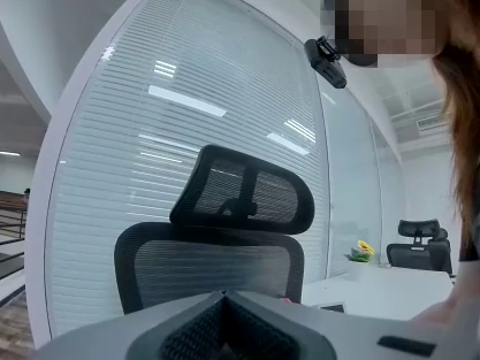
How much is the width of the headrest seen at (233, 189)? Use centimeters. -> approx. 16.8 centimeters
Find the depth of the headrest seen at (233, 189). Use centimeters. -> approx. 35.4 centimeters
